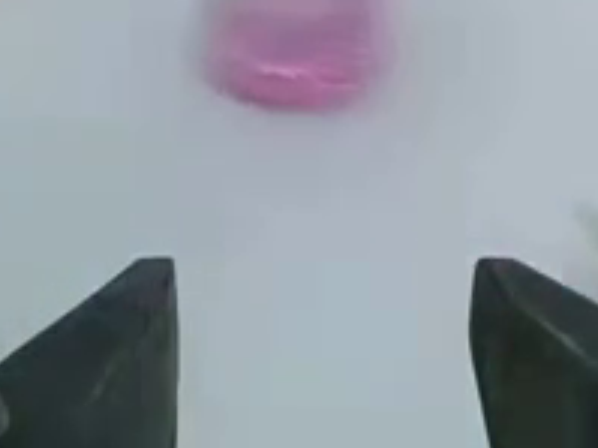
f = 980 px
Input: For this image, determine the depth of pixel (329, 22).
Output: roughly 34.5cm
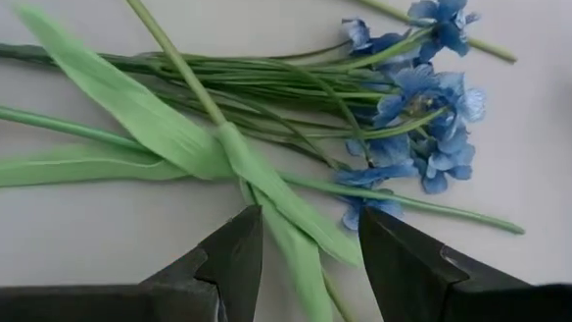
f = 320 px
Input: For this image, determine the depth of pixel (570, 245).
Output: roughly 22.3cm
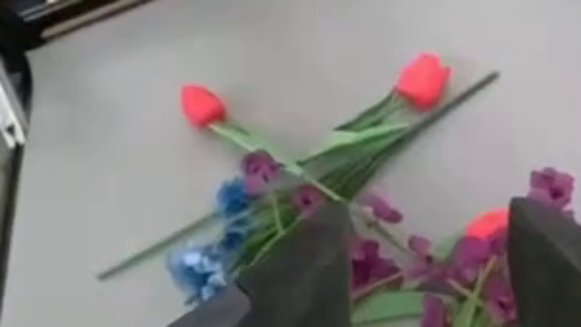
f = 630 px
Input: For this image, determine the depth of pixel (70, 50).
Output: roughly 70.5cm
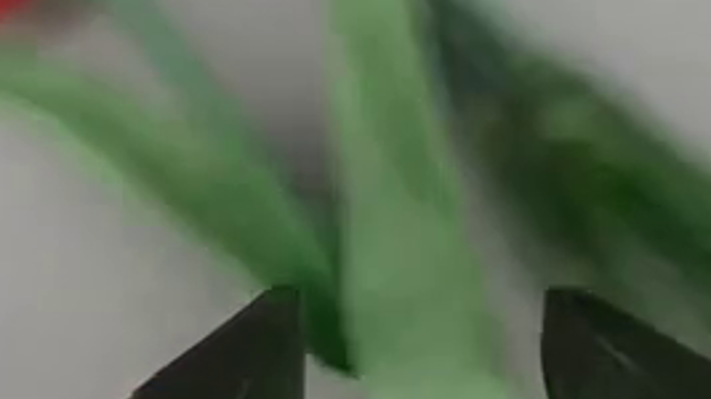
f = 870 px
Input: For this image, determine the depth of pixel (592, 397).
Output: roughly 9.0cm
